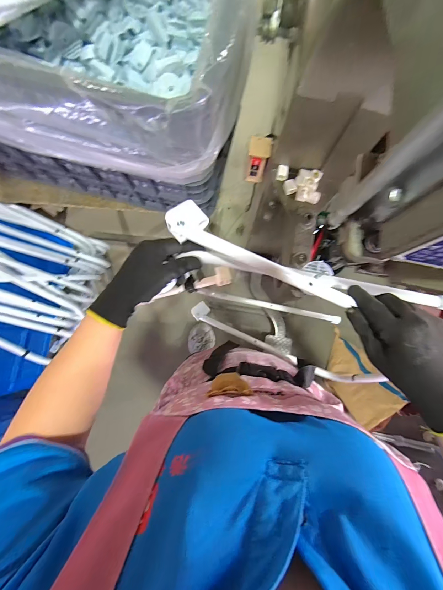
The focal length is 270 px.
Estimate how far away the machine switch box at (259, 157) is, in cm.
61.4
